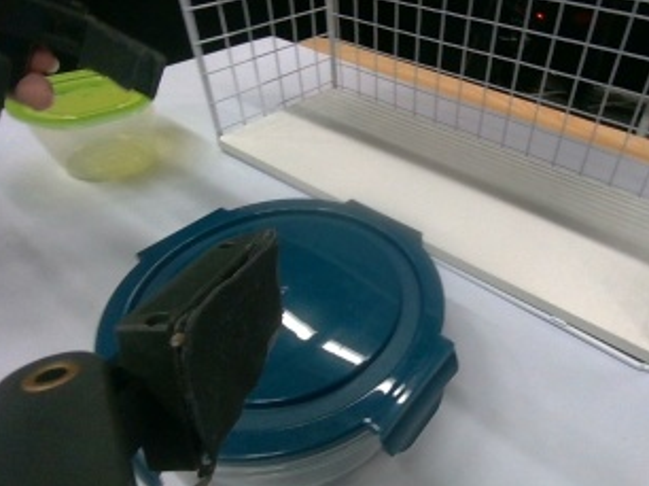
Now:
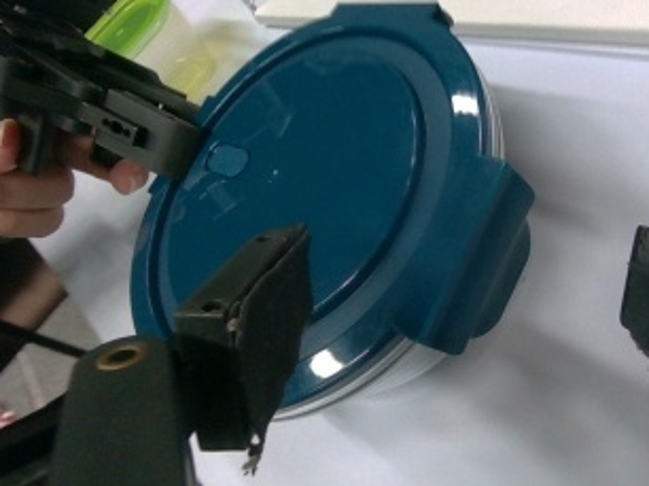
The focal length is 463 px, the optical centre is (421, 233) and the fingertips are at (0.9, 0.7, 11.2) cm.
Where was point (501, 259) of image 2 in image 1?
[432, 399]
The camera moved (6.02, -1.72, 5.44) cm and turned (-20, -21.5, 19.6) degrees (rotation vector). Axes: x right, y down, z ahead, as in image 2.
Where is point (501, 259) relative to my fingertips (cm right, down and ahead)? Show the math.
In image 1: (432, 399)
Lens distortion: small
With the camera's turn undone = (432, 399) rotated by (20, 21.5, -19.6) degrees = (640, 195)
Disparity in x = 640 - 501 = 139 px
Pixels from centre = 640 - 421 = 219 px
Depth = (focal length × move right - pixels from centre × move ahead) / disparity = (463 × 6.02 - 219 × 5.44) / 139 = (2787.26 - 1191.36) / 139 = 1595.9 / 139 = 11.5 cm
Right of the camera = (x - centre x) × depth / focal length = (501 - 421) × 11.5 / 463 = 2.0 cm
Down from the camera = (y - centre y) × depth / focal length = (259 - 233) × 11.5 / 463 = 0.6 cm
From the fingertips = (right, down, depth) - fingertips = (2.0, 0.6, 11.5) - (0.9, 0.7, 11.2) = (1.1, -0.1, 0.3) cm
Between the fingers? yes
